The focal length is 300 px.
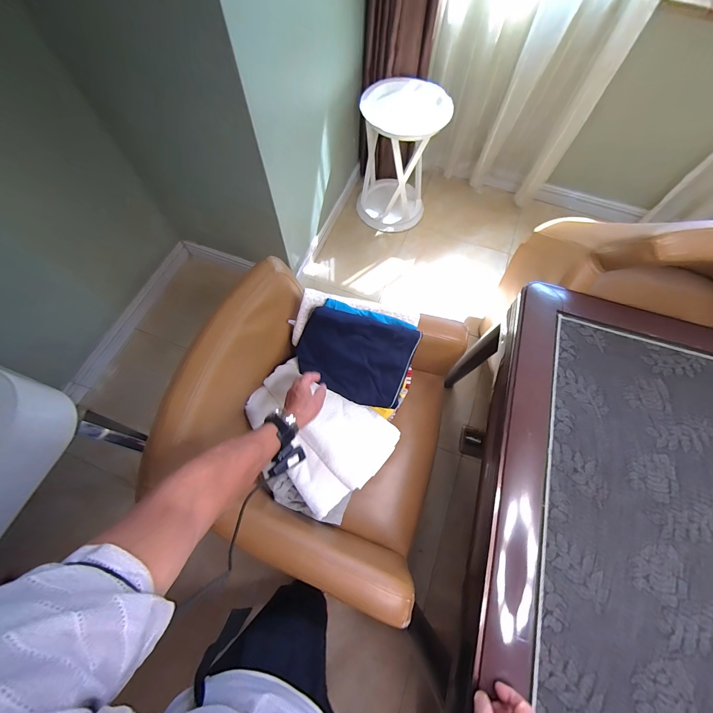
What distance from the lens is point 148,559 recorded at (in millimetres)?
260

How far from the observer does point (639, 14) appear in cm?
107.2

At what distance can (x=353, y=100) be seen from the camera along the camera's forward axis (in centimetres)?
148.4

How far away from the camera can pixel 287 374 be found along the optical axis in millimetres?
813

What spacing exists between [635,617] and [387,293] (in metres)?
1.451

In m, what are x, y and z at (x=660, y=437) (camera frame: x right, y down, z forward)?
(0.626, 0.168, 0.625)

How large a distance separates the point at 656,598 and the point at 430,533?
0.808 meters

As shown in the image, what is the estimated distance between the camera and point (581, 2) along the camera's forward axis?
115.0 centimetres

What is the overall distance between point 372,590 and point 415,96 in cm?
189.0

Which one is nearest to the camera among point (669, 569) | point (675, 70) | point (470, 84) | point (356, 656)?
point (669, 569)

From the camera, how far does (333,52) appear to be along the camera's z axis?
3.807 feet

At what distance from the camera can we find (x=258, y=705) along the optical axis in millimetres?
332

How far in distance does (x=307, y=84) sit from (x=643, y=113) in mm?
2163

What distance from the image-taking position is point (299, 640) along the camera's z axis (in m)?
0.526

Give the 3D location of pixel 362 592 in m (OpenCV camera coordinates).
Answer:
(0.012, 0.490, 0.630)

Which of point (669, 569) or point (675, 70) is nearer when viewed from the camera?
point (669, 569)

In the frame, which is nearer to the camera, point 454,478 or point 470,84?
point 454,478

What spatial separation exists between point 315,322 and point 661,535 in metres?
0.795

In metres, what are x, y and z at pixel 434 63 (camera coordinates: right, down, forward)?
(0.372, -1.389, 1.439)

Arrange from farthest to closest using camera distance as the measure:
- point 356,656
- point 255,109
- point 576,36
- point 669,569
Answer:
point 576,36 > point 356,656 > point 255,109 > point 669,569

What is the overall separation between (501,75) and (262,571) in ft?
7.966

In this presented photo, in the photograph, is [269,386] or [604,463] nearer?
[604,463]

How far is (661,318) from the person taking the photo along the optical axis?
944mm
